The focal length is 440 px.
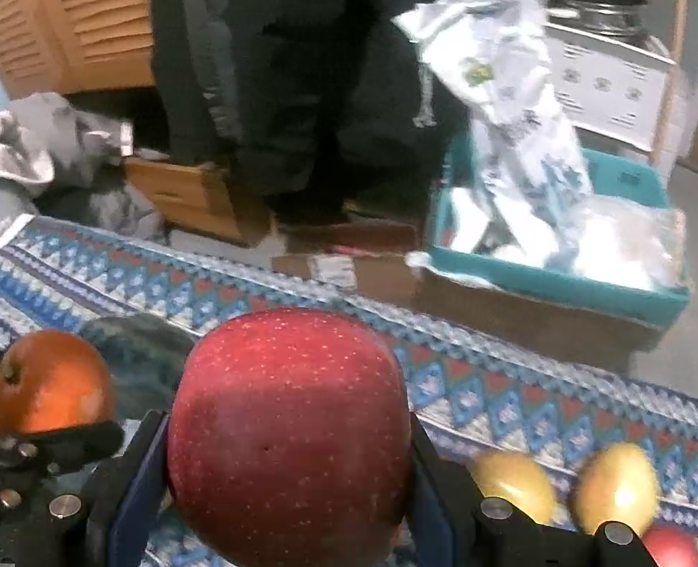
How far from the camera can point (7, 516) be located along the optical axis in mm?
90

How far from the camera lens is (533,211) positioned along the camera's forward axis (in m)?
0.534

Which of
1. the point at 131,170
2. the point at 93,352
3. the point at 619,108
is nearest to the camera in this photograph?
the point at 93,352

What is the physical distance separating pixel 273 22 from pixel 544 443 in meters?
0.518

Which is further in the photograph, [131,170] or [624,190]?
[131,170]

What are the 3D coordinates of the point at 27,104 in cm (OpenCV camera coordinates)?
(-68.2, -41.3, 72.9)

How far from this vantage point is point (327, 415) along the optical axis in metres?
0.090

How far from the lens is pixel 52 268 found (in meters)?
0.506

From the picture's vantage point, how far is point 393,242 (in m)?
0.821

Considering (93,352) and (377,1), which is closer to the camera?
(93,352)

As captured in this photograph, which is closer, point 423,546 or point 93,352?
point 423,546

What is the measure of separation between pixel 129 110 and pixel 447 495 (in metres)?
1.172

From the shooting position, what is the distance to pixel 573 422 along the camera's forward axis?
0.330 meters

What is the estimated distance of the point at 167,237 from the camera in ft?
3.518

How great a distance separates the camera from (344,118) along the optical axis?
0.646 metres

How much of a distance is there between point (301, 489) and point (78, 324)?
0.486 meters

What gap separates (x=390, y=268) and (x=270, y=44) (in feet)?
1.397

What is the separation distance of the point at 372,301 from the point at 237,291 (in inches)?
5.59

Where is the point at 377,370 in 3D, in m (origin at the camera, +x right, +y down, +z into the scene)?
(0.007, 0.020, 0.101)

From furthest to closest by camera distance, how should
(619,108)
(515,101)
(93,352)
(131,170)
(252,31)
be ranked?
(131,170) → (619,108) → (515,101) → (252,31) → (93,352)

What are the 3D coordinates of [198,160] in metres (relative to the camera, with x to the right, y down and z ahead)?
(-0.249, -0.212, 0.701)

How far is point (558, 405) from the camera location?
0.337 meters

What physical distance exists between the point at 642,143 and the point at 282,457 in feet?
2.478
